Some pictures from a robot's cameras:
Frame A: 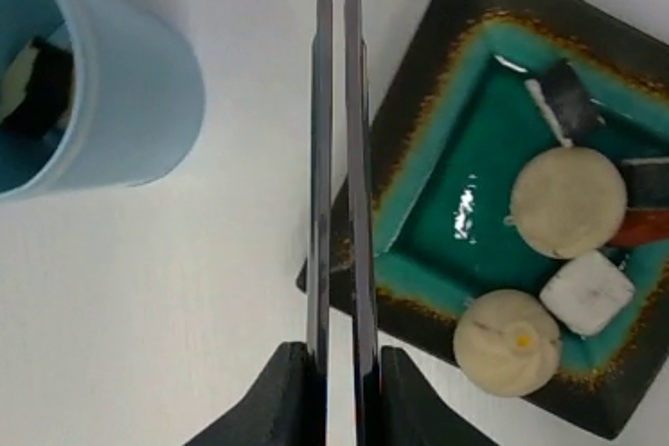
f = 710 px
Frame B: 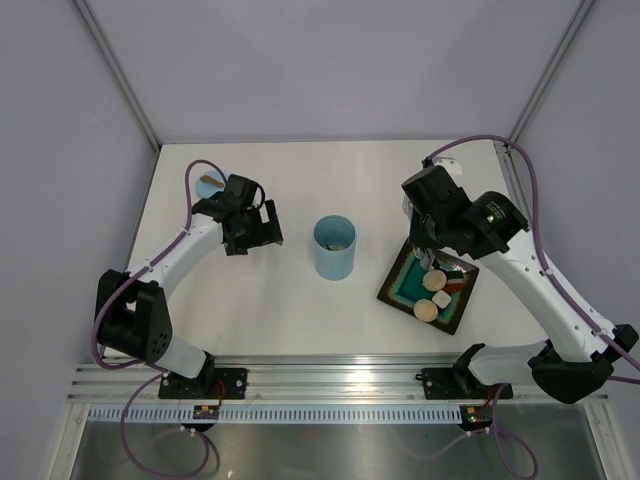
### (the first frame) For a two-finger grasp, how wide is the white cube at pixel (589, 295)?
Close to 4.1 cm.

